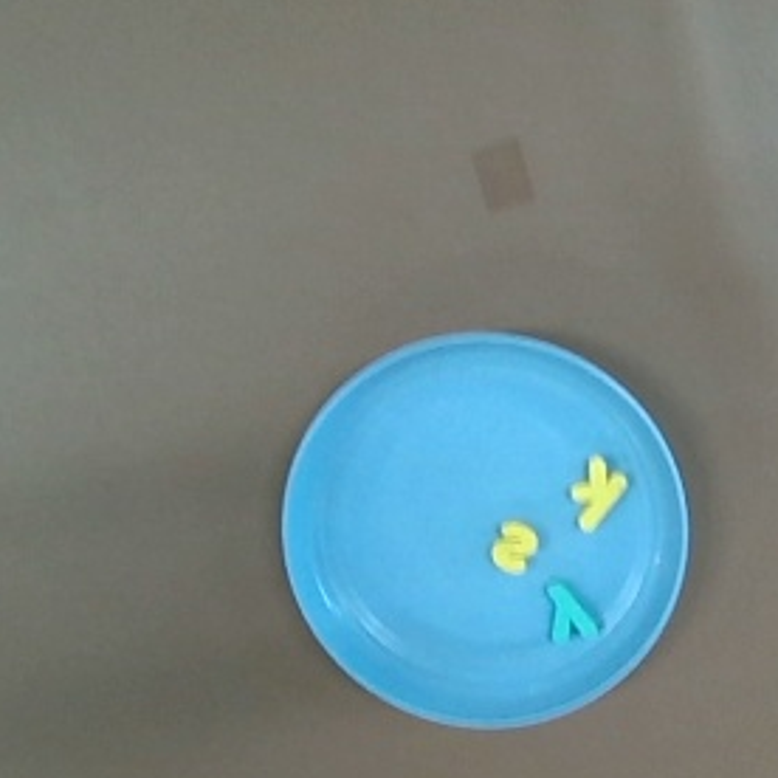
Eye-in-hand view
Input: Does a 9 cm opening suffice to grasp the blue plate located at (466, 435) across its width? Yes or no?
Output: No.
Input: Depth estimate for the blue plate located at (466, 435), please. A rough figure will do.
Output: That's 21 in.
